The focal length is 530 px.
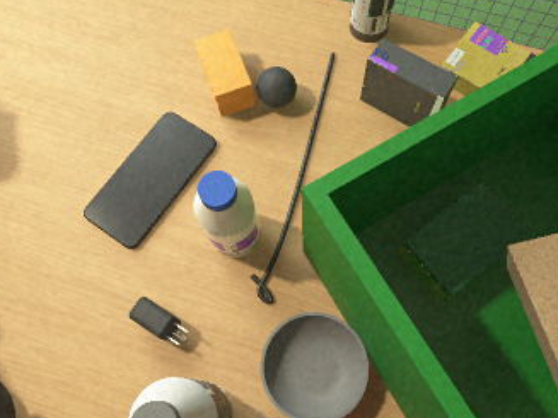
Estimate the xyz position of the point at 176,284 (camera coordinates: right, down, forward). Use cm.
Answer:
(-9.9, 7.2, 51.6)

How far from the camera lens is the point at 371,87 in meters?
0.54

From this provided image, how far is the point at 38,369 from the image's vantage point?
496 millimetres

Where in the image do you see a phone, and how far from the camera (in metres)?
(149, 179), 0.544 metres

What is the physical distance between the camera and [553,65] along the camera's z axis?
38.2cm

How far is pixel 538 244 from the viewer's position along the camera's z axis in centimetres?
39.6

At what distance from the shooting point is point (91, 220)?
1.748ft

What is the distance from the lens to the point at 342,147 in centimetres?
55.5

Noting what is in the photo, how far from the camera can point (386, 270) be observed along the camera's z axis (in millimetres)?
507

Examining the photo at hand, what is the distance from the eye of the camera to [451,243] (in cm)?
47.8
